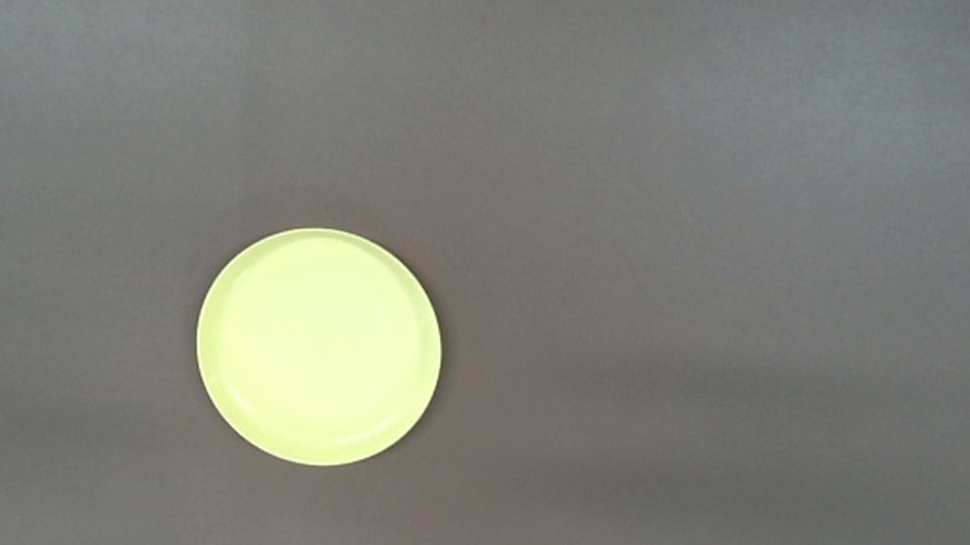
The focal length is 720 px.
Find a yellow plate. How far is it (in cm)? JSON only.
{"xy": [318, 335], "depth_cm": 55.6}
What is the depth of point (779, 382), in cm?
56.0
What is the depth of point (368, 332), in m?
0.55
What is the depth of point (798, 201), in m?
0.52
